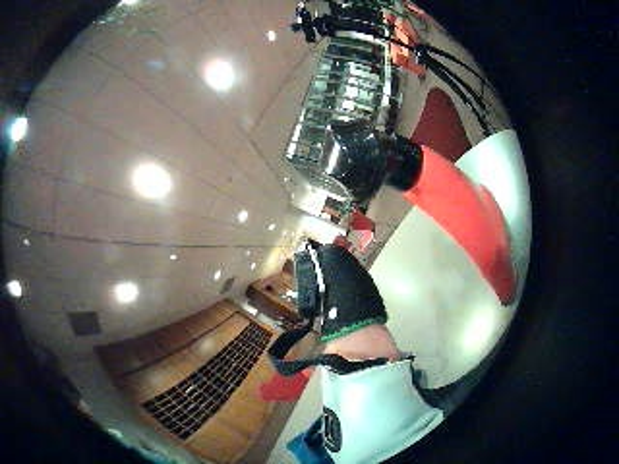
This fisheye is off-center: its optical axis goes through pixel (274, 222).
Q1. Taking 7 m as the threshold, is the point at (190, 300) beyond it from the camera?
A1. No

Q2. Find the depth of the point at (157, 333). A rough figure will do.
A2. 2.2 m

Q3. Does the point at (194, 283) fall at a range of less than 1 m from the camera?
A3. No

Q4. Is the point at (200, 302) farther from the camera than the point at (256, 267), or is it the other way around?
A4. The point at (256, 267)

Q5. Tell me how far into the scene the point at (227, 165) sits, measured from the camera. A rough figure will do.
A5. 2.3 m

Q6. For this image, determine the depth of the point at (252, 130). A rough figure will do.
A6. 2.4 m

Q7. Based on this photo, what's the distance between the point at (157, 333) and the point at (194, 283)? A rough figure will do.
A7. 1.6 m

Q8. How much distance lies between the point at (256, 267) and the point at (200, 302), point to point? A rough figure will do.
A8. 2.2 m

